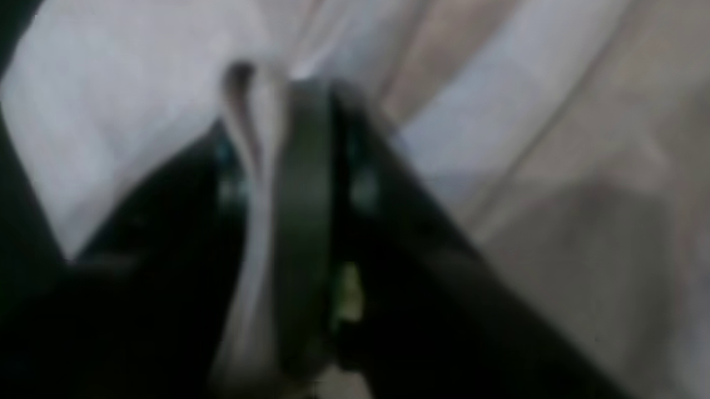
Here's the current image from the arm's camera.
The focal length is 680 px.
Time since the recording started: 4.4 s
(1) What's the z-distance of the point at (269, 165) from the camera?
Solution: Approximately 96 millimetres.
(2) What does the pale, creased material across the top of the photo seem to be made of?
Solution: It seems to be made of fabric.
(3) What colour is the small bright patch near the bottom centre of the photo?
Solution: The small patch is yellowish.
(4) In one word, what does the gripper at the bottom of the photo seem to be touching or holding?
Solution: Cloth
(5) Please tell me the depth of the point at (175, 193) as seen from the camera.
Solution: Maybe 89 millimetres.
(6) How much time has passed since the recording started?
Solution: 4.4 seconds
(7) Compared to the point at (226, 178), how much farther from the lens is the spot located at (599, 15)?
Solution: The spot located at (599, 15) is farther by 24 millimetres.
